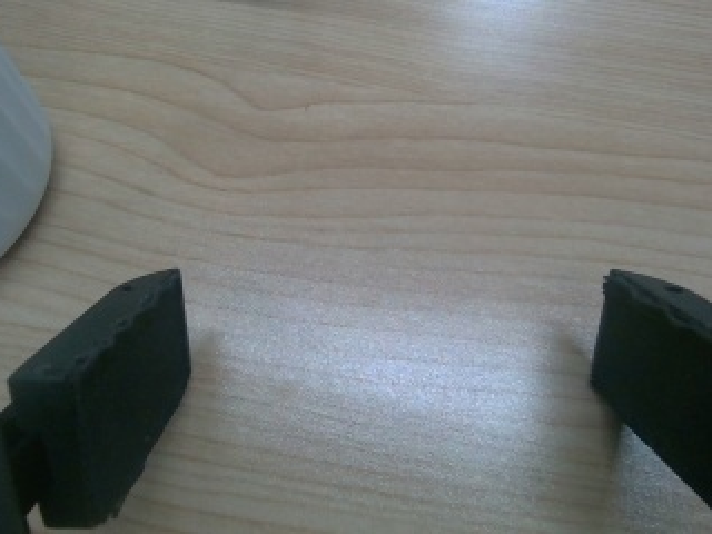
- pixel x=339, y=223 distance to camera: 118mm
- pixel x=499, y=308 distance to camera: 108mm
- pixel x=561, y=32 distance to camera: 153mm
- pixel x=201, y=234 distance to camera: 116mm
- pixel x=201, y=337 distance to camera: 104mm
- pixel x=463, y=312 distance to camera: 108mm
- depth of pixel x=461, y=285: 111mm
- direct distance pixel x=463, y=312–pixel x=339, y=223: 36mm
